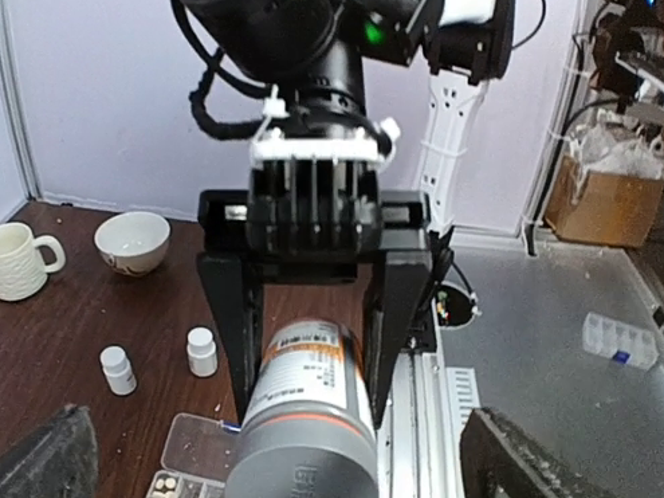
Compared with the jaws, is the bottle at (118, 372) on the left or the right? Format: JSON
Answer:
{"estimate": "left"}
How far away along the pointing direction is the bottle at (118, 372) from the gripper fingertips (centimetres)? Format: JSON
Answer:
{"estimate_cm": 28}
